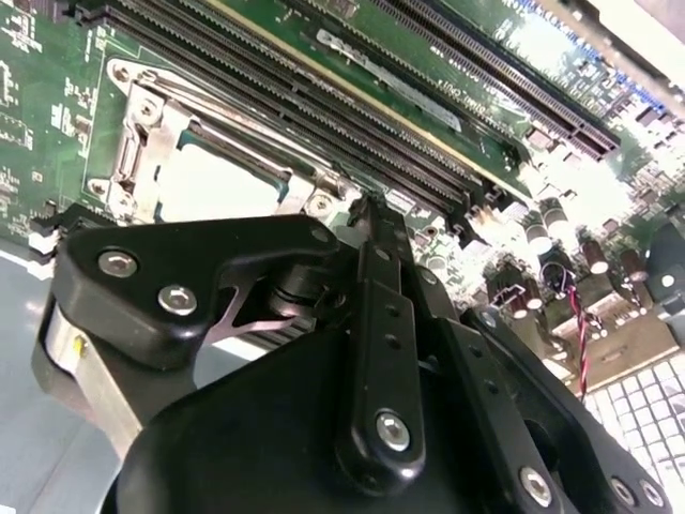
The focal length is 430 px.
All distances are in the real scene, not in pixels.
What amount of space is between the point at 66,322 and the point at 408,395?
0.061m

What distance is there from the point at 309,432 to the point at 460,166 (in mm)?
111

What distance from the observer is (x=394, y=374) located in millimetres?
77

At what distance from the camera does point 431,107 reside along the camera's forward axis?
12.2cm

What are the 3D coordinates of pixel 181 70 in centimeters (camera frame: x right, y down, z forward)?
(-5.3, -6.1, 14.0)

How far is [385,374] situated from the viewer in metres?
0.076

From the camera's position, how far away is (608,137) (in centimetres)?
12.8

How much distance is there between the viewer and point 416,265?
13.0cm

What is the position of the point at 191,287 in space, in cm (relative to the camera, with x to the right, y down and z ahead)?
(-2.8, 0.6, 7.9)

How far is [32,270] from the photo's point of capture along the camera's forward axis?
0.636ft

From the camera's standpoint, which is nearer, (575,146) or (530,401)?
(530,401)

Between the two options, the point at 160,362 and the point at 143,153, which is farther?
the point at 143,153

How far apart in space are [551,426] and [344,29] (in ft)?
0.390

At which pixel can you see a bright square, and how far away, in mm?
[219, 181], 159 mm

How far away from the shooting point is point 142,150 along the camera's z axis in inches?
6.17

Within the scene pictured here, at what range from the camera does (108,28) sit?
134 millimetres

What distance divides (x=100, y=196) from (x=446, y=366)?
16.5cm

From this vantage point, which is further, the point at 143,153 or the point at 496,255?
the point at 496,255
